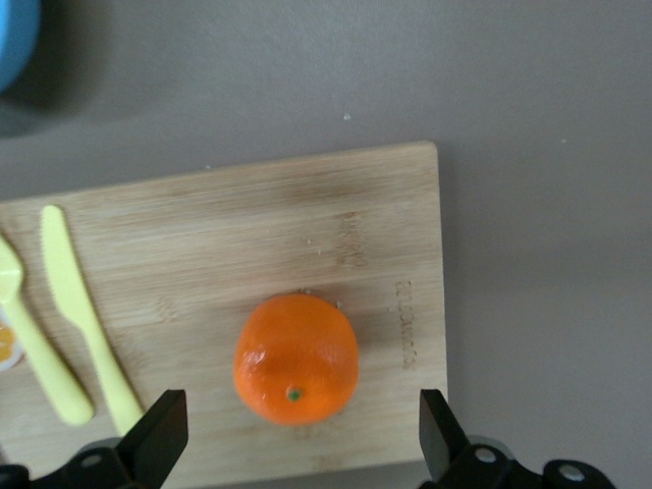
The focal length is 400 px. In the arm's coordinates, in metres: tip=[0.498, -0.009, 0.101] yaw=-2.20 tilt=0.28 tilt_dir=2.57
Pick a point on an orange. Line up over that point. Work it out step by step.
Orange: pixel (295, 362)
Spot straight below the gripper: (308, 328)
Gap right in the picture ≈ -0.007 m
Gap up in the picture ≈ -0.013 m
Picture right, in the arm's axes = (cos(yaw), sin(yaw)) = (cos(-2.20), sin(-2.20)) = (-0.589, -0.808)
Picture up, in the arm's axes = (-sin(yaw), cos(yaw)) = (0.808, -0.589)
Move = gap right * picture right + gap up * picture up = -0.007 * (-0.589, -0.808) + (-0.013) * (0.808, -0.589) = (-0.006, 0.013) m
Target = tip + move = (0.498, -0.009) + (-0.006, 0.013) = (0.492, 0.004) m
Length of the move = sqrt((-0.006)^2 + 0.013^2) = 0.014 m
Lined up to begin with (within 0.02 m)? 0.014 < 0.02, so yes
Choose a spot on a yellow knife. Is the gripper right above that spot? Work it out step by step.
Yellow knife: pixel (71, 295)
Spot straight below the gripper: (308, 328)
Gap right in the picture ≈ -0.149 m
Gap up in the picture ≈ 0.004 m
Picture right, in the arm's axes = (cos(yaw), sin(yaw)) = (cos(-2.20), sin(-2.20)) = (-0.589, -0.808)
Picture up, in the arm's axes = (-sin(yaw), cos(yaw)) = (0.808, -0.589)
Move = gap right * picture right + gap up * picture up = -0.149 * (-0.589, -0.808) + 0.004 * (0.808, -0.589) = (0.091, 0.118) m
Target = tip + move = (0.498, -0.009) + (0.091, 0.118) = (0.589, 0.109) m
Length of the move = sqrt(0.091^2 + 0.118^2) = 0.149 m
Lined up (within 0.02 m)? 0.149 >= 0.02, so no
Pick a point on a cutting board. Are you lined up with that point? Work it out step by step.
Cutting board: pixel (181, 254)
Spot straight below the gripper: (308, 328)
Gap right in the picture ≈ -0.079 m
Gap up in the picture ≈ 0.028 m
Picture right, in the arm's axes = (cos(yaw), sin(yaw)) = (cos(-2.20), sin(-2.20)) = (-0.589, -0.808)
Picture up, in the arm's axes = (-sin(yaw), cos(yaw)) = (0.808, -0.589)
Move = gap right * picture right + gap up * picture up = -0.079 * (-0.589, -0.808) + 0.028 * (0.808, -0.589) = (0.069, 0.047) m
Target = tip + move = (0.498, -0.009) + (0.069, 0.047) = (0.567, 0.038) m
Length of the move = sqrt(0.069^2 + 0.047^2) = 0.083 m
Lined up (within 0.02 m)? 0.083 >= 0.02, so no
